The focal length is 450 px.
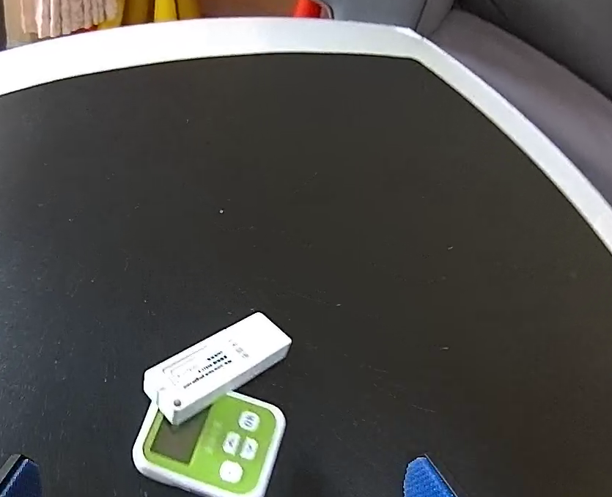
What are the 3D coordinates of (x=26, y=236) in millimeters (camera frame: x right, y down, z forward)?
(-131, -11, 186)

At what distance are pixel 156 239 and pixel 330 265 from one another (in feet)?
0.275

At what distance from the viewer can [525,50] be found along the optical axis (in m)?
0.819

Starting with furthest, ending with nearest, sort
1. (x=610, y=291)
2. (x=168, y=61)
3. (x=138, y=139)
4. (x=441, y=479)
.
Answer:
(x=168, y=61) → (x=610, y=291) → (x=138, y=139) → (x=441, y=479)

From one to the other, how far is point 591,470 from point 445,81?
38.7 cm

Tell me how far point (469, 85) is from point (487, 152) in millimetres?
150

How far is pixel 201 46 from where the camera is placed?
14.20 inches

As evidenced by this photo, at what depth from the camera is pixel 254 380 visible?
167 millimetres

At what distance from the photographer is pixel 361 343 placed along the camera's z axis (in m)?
0.193

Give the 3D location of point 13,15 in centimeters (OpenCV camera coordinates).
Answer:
(-79.8, -75.3, 100.5)

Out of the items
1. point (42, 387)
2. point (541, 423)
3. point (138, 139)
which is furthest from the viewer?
point (138, 139)

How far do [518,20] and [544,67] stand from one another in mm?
196

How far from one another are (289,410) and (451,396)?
76mm

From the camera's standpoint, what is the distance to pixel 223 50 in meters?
0.363

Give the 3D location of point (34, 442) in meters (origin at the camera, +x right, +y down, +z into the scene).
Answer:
(-0.095, 0.066, 0.126)

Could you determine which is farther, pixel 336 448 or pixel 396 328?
pixel 396 328

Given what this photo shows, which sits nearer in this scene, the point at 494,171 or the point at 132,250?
the point at 132,250

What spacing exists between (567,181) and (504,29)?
740mm

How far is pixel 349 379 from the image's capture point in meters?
0.179

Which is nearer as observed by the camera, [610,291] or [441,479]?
[441,479]

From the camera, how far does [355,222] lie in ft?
0.802

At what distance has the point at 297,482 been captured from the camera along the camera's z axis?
0.144 metres

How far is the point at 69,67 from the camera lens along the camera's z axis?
0.303 metres
